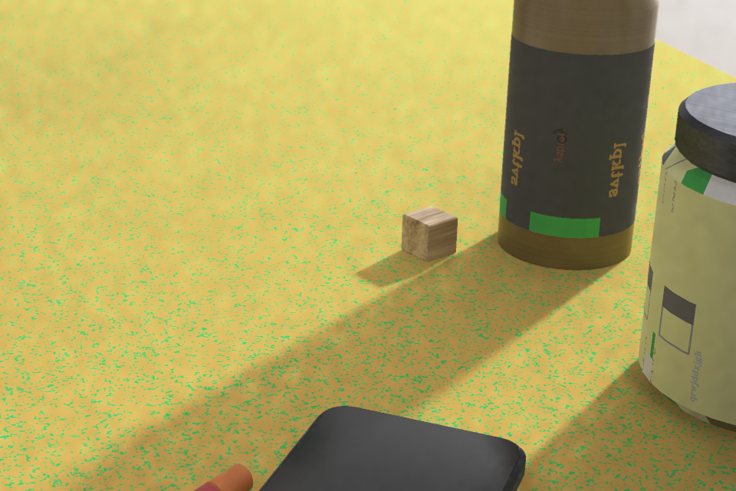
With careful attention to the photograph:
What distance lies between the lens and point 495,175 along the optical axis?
0.664 metres

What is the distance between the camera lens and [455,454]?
1.343 feet

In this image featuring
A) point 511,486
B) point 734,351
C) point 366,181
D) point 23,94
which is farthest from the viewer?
point 23,94

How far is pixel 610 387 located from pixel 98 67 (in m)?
0.471

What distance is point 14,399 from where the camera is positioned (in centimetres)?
45.0

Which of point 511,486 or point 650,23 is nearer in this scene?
point 511,486

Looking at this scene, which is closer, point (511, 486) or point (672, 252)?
point (511, 486)

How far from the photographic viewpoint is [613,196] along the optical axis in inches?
21.63

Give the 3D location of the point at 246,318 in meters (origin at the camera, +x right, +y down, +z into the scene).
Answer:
(-0.047, 0.029, 0.510)

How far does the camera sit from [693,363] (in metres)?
0.436

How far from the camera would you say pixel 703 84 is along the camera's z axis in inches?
32.43

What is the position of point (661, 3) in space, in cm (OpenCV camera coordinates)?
(61.6, -50.8, 275.4)

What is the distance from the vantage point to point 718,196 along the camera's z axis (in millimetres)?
413

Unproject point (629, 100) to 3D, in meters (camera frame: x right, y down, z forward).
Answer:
(0.106, -0.059, 0.534)

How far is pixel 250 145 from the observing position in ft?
2.286

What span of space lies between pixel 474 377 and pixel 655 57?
470mm

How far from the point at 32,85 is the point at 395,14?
0.300 metres

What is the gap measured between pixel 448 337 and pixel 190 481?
13.2 centimetres

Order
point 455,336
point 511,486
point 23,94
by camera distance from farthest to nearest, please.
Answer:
1. point 23,94
2. point 455,336
3. point 511,486

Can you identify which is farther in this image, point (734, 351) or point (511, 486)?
point (734, 351)

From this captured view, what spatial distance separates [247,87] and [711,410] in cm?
43.0

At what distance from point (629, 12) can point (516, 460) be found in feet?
0.664

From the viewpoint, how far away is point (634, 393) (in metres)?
0.463
